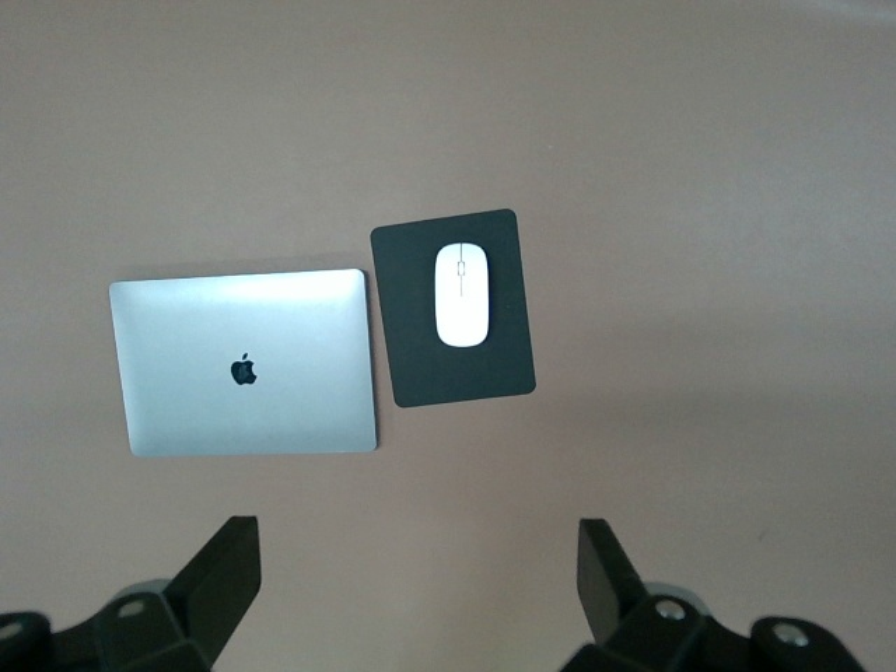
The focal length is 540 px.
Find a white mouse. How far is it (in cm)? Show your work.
Location: (462, 265)
Edges: (461, 242), (461, 346)
Span in pixels = 346 − 242 = 104 px
Physical span ≈ 11.4 cm
Distance from the camera = focal length × physical span / span in pixels = 540 × 11.4 / 104 = 59.2 cm
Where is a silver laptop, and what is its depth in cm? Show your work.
Location: (241, 364)
Edges: (121, 373), (370, 359)
Span in pixels = √((370 − 121)² + (373 − 359)²) = 249 px
Physical span ≈ 30.3 cm
Distance from the camera = focal length × physical span / span in pixels = 540 × 30.3 / 249 = 65.7 cm
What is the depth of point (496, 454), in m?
0.63
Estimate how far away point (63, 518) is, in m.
0.68
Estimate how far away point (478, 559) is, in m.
0.65
